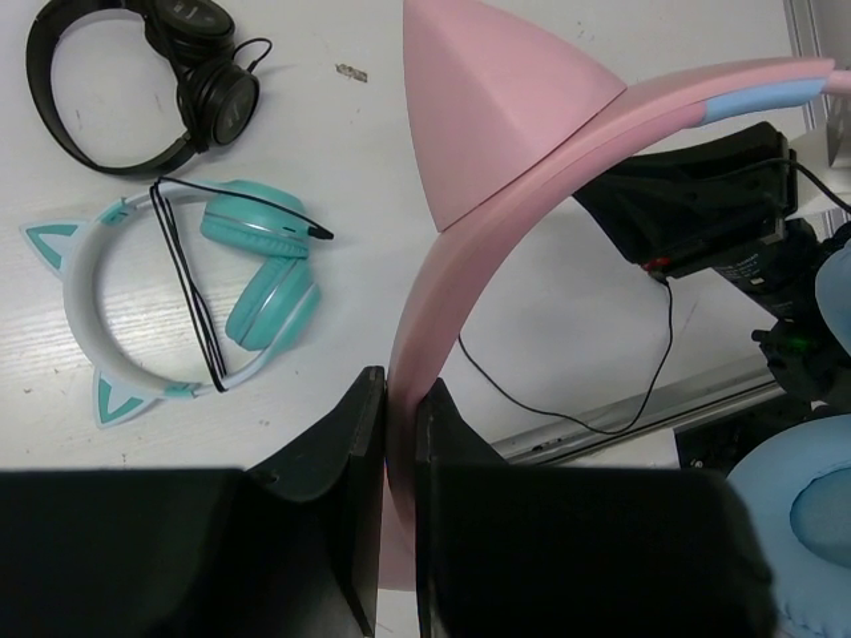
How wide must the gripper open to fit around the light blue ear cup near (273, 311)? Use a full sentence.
Edge to edge, the light blue ear cup near (273, 311) spans 0.054m.
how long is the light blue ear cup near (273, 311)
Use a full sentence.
The longest visible dimension of the light blue ear cup near (273, 311) is 0.085m.
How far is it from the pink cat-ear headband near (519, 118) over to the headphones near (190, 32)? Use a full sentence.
Taking depth into account, the pink cat-ear headband near (519, 118) and the headphones near (190, 32) are 0.412m apart.
